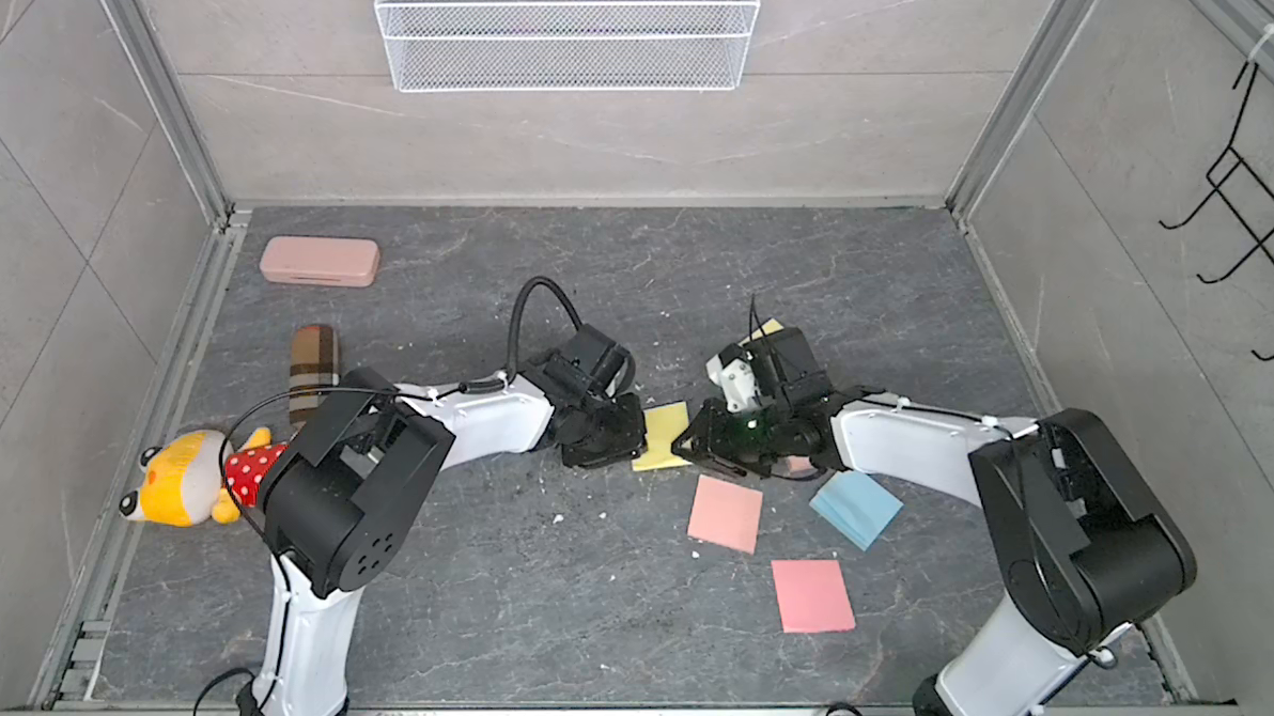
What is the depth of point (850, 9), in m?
1.01
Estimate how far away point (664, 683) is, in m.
0.80
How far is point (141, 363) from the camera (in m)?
1.07
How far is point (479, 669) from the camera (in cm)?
80.8
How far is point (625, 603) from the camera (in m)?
0.85
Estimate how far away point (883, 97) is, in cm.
112.1
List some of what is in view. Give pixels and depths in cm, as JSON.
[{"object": "pink eraser case", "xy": [351, 262], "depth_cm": 113.2}, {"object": "white wire mesh basket", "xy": [640, 32], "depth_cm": 89.8}]
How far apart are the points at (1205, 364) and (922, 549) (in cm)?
35.7
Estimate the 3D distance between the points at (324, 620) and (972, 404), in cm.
84.5
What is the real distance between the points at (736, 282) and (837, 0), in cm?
40.3
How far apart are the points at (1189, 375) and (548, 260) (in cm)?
77.9
